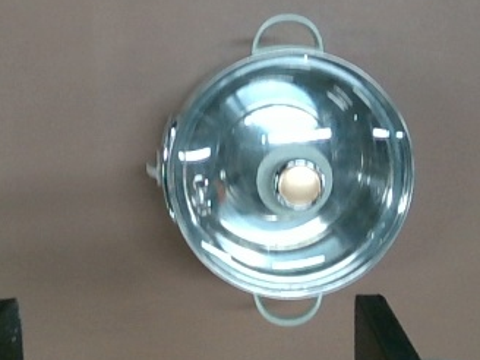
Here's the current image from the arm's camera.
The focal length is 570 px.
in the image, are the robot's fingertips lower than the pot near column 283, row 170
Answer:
Yes.
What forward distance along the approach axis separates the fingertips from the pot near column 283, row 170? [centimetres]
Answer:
33.4 centimetres.
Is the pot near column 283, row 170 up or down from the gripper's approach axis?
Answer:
Down.
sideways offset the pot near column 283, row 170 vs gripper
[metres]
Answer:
Right: 0.064 metres.
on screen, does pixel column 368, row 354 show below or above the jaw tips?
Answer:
Below.
